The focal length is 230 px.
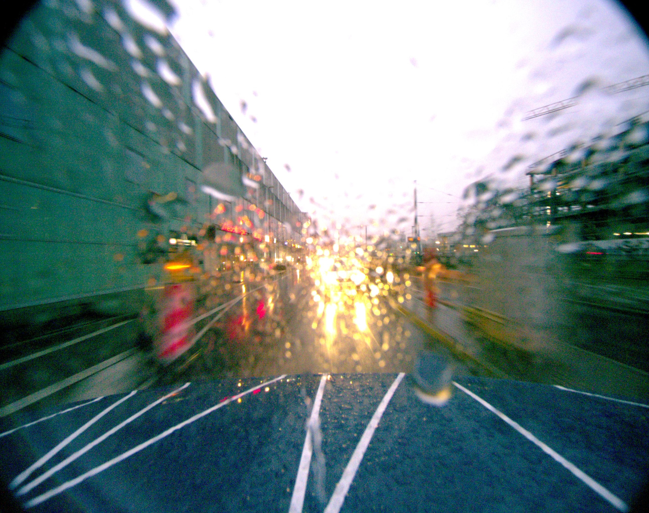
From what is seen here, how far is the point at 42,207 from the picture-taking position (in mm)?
8791

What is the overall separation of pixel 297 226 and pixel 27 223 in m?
63.5

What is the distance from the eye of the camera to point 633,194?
3370 cm

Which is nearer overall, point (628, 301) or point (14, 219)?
point (628, 301)

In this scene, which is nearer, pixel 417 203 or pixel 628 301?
pixel 628 301

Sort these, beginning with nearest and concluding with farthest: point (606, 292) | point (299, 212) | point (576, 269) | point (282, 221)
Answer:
point (606, 292) → point (576, 269) → point (282, 221) → point (299, 212)

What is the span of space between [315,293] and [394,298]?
4099 mm

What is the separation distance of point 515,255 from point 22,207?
14506 millimetres

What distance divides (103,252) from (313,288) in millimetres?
10525

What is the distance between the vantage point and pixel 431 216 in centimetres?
2108

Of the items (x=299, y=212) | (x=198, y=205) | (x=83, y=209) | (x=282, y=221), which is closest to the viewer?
(x=83, y=209)

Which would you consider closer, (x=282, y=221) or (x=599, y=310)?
(x=599, y=310)

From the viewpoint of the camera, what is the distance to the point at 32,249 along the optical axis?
847 centimetres

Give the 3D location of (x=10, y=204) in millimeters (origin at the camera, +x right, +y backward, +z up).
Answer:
(-10952, -7908, 1878)

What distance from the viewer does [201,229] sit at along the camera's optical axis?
19.2 metres

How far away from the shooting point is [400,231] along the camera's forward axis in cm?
3139

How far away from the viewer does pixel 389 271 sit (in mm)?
9727

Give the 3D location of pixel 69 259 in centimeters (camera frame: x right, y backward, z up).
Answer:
(-1088, -966, -3)

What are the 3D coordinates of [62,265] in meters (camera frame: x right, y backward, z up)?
(-10.86, -9.40, -0.26)

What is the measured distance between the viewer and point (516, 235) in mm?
30992

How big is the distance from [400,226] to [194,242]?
2466cm

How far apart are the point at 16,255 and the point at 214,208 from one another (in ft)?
46.6

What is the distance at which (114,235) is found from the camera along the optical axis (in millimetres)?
11625
